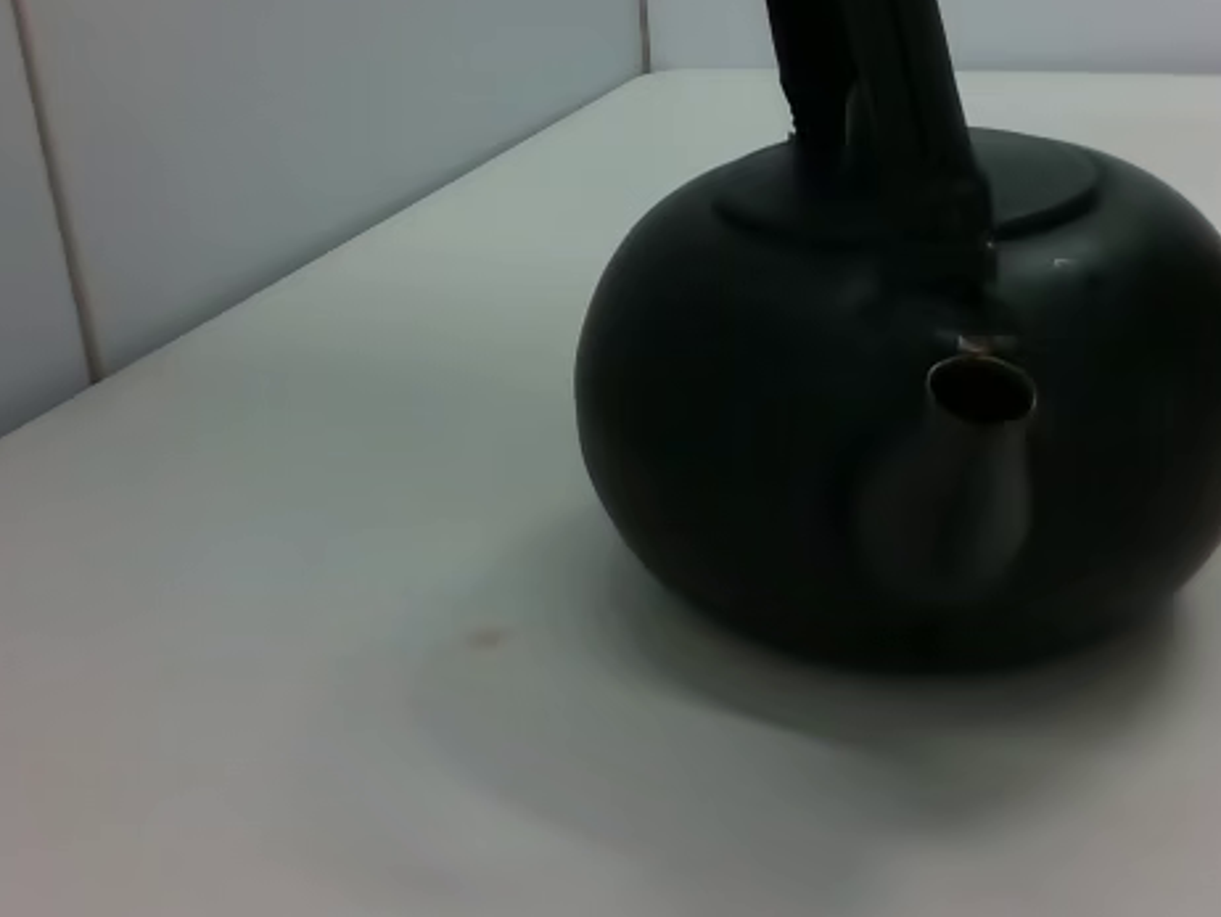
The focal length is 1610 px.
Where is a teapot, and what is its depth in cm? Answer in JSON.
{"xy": [870, 429], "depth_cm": 26.8}
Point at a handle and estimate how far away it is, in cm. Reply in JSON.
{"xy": [852, 1], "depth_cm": 26.8}
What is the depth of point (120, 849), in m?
0.29
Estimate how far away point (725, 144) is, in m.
0.67
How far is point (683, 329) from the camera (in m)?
0.30
